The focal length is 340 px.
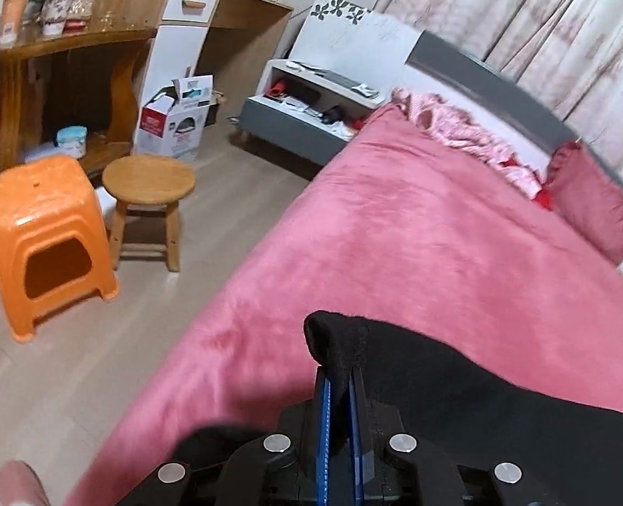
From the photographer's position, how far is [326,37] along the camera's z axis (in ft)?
4.69

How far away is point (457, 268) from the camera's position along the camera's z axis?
0.43m

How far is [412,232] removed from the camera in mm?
459

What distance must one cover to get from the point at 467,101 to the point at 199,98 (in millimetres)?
1175

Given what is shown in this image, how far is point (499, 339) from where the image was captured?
34.2 cm

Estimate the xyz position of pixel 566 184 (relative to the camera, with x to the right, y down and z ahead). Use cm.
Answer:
(121.4, -38.0, 128.7)

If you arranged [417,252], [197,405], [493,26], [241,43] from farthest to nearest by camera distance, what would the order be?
1. [241,43]
2. [493,26]
3. [417,252]
4. [197,405]

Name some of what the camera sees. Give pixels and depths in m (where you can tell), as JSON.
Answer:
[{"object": "pants", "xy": [335, 340]}, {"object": "round wooden stool", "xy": [150, 198], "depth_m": 0.698}, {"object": "wooden desk", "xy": [54, 76]}, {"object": "orange plastic stool", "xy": [46, 235]}]

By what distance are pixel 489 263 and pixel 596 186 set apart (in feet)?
4.54

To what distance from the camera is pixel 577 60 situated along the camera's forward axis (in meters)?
1.09

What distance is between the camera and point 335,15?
136.2 centimetres

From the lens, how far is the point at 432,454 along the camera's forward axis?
0.212 ft

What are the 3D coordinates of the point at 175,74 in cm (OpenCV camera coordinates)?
(-50.5, -66.9, 105.8)

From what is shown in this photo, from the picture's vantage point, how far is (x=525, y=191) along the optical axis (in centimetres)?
113.4

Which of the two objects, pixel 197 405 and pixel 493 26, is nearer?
pixel 197 405

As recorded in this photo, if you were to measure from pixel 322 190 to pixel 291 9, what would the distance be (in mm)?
1588

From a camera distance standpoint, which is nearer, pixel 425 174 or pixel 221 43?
pixel 425 174

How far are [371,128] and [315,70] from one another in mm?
767
